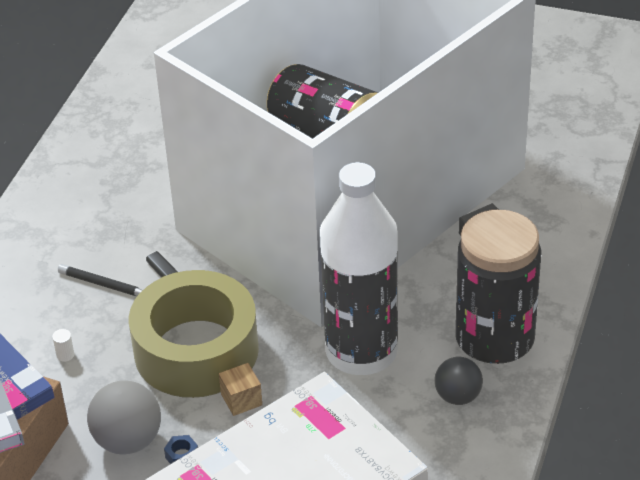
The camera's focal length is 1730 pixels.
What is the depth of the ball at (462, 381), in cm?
151.4
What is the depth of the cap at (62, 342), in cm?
162.2
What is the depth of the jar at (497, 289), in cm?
160.6
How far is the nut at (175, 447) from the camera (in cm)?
150.7
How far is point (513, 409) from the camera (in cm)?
153.0
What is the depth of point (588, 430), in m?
2.556
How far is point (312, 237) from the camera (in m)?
1.536
